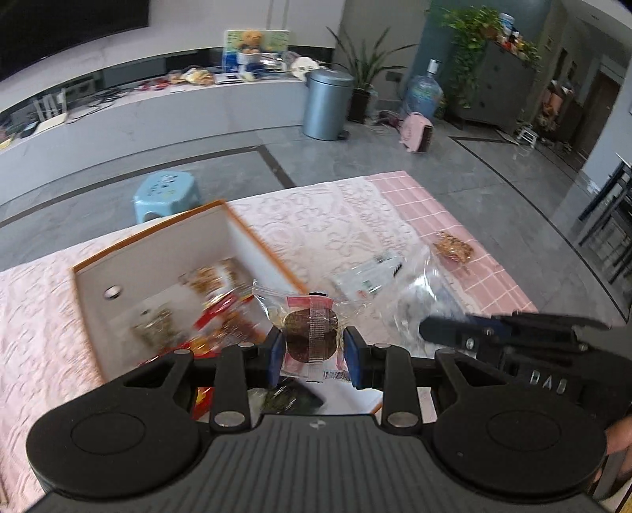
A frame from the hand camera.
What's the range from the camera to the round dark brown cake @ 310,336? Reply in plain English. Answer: The depth is 0.151 m.
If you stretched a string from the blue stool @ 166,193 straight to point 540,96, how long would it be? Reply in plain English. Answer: Just about 5.207 m.
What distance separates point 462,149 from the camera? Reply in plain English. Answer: I'd say 2.016 m.
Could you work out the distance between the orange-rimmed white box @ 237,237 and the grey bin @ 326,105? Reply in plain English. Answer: Somewhere around 1.430 m.
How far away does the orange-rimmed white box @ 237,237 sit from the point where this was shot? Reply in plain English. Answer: Roughly 0.369 m.
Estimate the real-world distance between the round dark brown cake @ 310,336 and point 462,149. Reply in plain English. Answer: It comes to 2.399 m.
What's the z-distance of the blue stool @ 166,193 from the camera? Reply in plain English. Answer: Its depth is about 0.920 m.
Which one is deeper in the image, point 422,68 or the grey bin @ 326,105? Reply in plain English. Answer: Point 422,68, by depth.
